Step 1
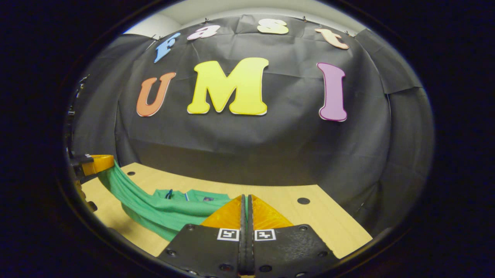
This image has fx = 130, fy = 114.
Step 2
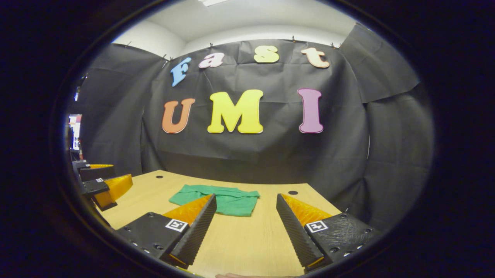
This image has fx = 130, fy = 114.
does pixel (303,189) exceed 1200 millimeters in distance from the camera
no

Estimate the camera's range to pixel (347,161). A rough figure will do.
approximately 576 millimeters

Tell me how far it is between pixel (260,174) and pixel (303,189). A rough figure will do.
approximately 284 millimeters

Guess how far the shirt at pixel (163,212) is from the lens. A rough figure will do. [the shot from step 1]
approximately 245 millimeters

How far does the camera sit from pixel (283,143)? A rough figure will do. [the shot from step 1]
approximately 473 millimeters

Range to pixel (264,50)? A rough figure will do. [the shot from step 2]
approximately 768 millimeters

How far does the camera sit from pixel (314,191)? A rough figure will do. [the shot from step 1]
approximately 479 millimeters

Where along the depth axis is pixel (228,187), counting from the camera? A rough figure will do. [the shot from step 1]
approximately 517 millimeters

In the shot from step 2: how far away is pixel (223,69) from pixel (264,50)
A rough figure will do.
approximately 411 millimeters

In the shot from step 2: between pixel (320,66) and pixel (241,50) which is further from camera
pixel (241,50)

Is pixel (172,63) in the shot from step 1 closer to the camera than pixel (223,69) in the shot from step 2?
yes

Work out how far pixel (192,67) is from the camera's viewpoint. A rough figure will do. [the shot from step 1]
approximately 494 millimeters

